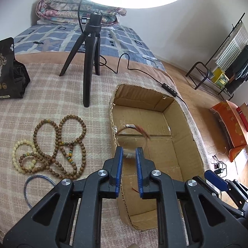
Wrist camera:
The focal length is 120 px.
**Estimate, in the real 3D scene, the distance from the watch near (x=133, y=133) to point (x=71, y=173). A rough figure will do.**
15 cm

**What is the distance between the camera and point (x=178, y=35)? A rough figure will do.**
120 cm

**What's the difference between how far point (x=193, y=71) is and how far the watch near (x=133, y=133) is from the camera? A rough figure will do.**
148 cm

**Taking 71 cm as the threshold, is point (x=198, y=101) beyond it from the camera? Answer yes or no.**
Yes

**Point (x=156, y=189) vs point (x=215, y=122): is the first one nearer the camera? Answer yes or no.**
Yes

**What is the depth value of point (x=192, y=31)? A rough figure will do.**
109 cm

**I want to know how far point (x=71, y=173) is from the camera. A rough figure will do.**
17 cm

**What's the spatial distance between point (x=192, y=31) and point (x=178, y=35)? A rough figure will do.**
26 cm

